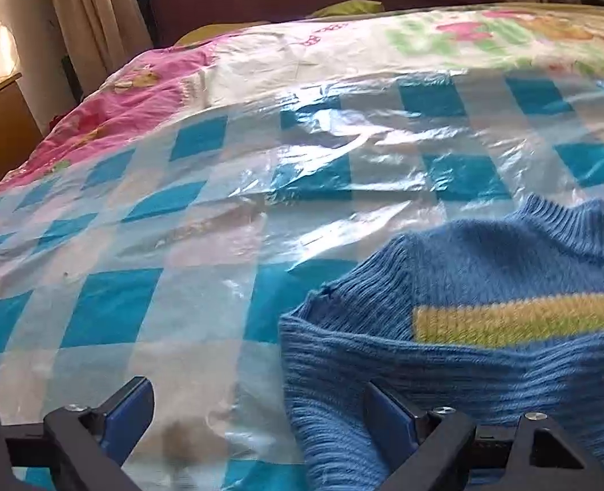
### The spot at pixel (x=573, y=182) is further than the spot at pixel (x=592, y=236) by how much? I need it in mm. Digits only.
59

### The spot at pixel (x=109, y=196) is further than the spot at pixel (x=274, y=439) by how much? I need it in mm. Digits only.
213

### The spot at pixel (x=164, y=355) is further than the spot at pixel (x=131, y=469) by how much? I need it in mm. Digits only.
42

### What's the camera depth reading for the spot at pixel (x=101, y=292)? I need it in mm. Digits only.
236

### Between the spot at pixel (x=274, y=439) and the spot at pixel (x=573, y=182), what's the distance? I need it in mm. Digits only.
259

### Based on this photo, what's the distance between the spot at pixel (x=131, y=469) and the spot at pixel (x=164, y=355)? I need it in mm. Digits only.
58

